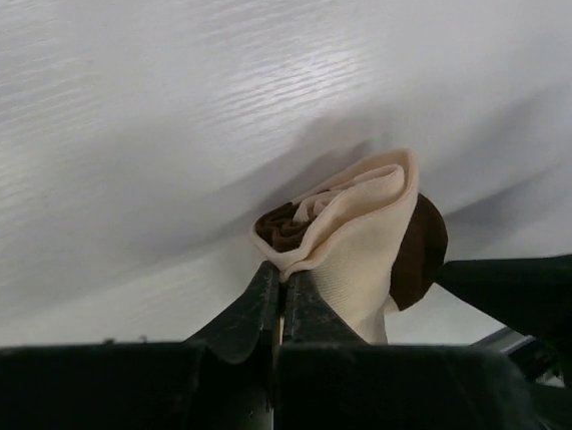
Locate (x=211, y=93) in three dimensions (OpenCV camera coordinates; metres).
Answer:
(-0.024, -0.040, 0.131)

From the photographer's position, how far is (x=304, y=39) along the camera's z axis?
13.2 centimetres

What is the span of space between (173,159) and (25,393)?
4.40 inches

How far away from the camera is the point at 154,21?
0.377 ft

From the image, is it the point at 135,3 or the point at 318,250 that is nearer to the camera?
the point at 135,3

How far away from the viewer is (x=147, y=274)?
0.513ft

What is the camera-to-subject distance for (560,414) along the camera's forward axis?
11.9 centimetres

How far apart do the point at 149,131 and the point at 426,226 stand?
0.123 meters

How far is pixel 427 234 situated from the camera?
178 mm

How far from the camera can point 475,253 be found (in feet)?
0.762

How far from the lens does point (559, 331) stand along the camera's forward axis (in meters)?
0.173

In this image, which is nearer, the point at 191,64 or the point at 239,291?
the point at 191,64

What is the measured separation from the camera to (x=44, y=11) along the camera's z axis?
10.5 centimetres

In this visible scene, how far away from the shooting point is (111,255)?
14.7 centimetres

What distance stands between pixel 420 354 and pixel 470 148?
0.581ft

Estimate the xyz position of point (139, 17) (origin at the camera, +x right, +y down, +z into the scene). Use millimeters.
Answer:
(-41, -56, 113)

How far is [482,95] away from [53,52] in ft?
0.536

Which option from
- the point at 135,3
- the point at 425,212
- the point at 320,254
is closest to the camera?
the point at 135,3

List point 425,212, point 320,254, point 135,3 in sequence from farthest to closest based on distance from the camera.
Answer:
point 425,212 → point 320,254 → point 135,3

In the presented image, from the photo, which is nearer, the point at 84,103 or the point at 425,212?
the point at 84,103

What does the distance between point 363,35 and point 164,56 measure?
0.068m

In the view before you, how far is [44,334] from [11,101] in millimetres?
89

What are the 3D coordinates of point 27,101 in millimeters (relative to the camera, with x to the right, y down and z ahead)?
(-73, -32, 114)
